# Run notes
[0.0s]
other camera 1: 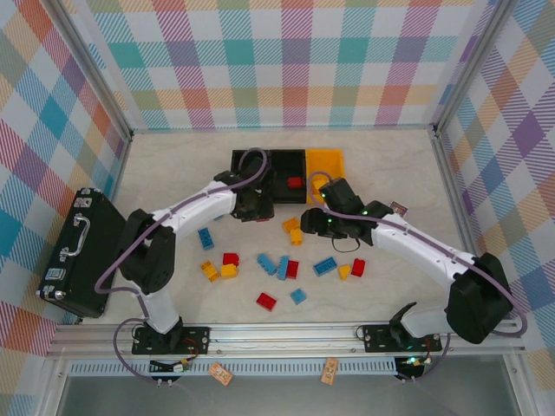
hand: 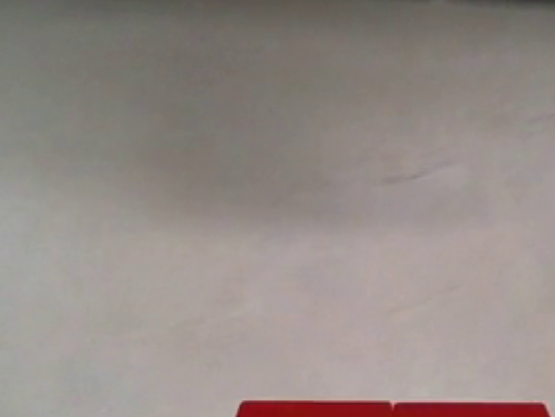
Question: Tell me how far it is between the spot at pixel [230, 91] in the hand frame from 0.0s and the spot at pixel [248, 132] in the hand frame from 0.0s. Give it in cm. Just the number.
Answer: 0.9

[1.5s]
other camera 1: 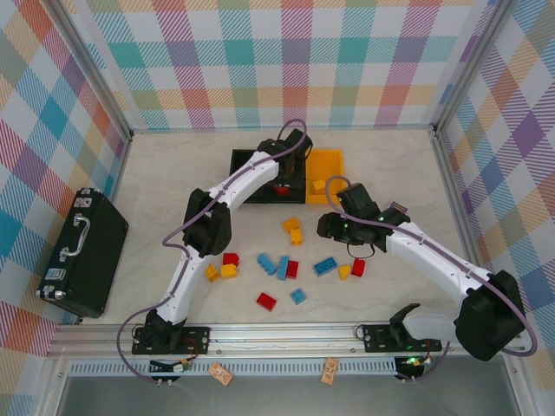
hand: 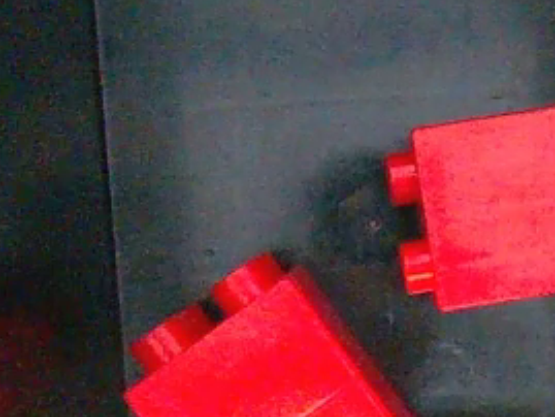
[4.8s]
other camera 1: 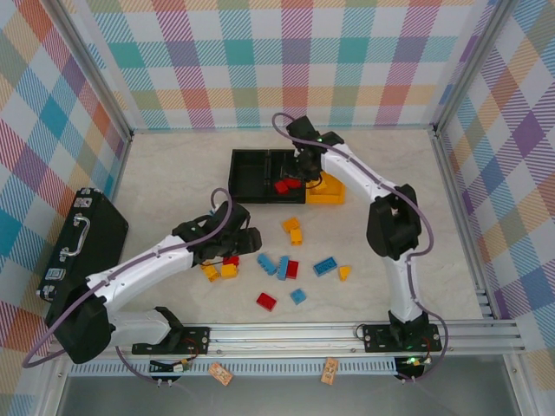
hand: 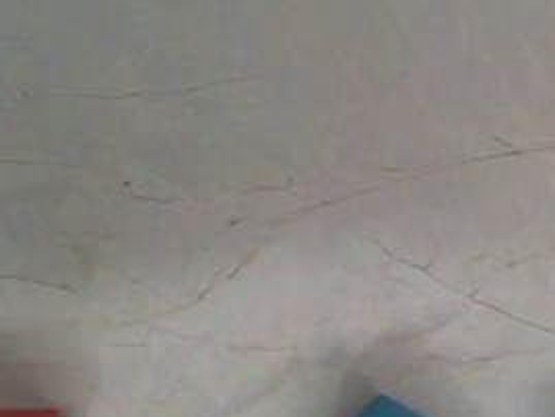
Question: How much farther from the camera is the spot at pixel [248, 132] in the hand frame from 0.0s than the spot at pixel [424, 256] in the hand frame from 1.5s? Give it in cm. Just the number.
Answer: 2.6

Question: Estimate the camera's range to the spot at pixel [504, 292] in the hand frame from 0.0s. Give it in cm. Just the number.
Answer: 17.1

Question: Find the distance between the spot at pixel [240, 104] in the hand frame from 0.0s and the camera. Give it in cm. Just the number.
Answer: 16.4

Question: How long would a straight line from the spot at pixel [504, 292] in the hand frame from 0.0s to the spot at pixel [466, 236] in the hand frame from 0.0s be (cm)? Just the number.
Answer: 1.5

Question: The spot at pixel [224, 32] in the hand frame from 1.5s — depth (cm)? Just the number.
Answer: 15.5

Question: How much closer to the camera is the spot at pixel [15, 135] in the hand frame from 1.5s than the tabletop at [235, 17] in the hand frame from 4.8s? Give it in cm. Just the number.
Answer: 7.3

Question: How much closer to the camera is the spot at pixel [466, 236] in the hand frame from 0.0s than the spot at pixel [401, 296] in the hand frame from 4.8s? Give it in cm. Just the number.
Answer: 3.0

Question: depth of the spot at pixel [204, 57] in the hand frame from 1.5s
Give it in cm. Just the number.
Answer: 15.5

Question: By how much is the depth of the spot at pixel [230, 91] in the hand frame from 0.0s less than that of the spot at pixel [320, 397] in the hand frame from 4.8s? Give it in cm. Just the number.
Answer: 3.0

